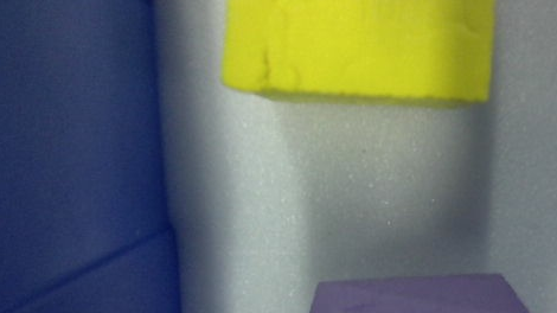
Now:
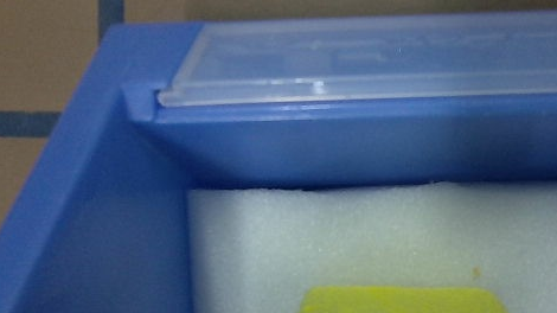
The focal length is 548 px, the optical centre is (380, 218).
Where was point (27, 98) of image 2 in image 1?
out of view
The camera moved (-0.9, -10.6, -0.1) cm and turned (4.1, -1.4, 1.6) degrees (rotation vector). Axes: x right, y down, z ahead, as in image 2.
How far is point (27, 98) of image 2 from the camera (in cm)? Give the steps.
In image 1: out of view, so can't triangulate
Depth by eye: about 20.7 cm
